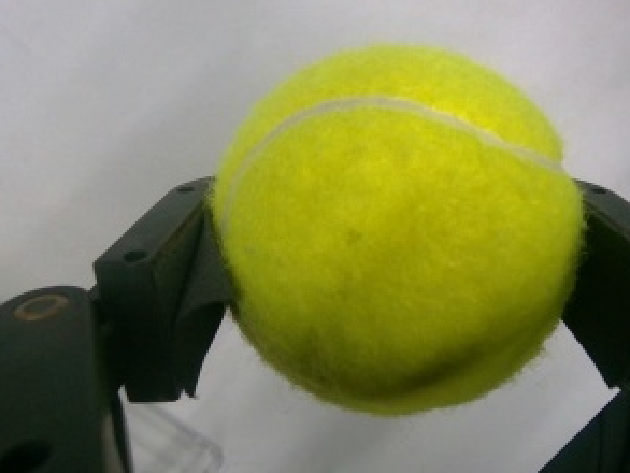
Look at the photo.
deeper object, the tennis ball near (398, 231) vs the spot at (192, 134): The spot at (192, 134)
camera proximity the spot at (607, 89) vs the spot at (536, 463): The spot at (607, 89)
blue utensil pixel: Not in view
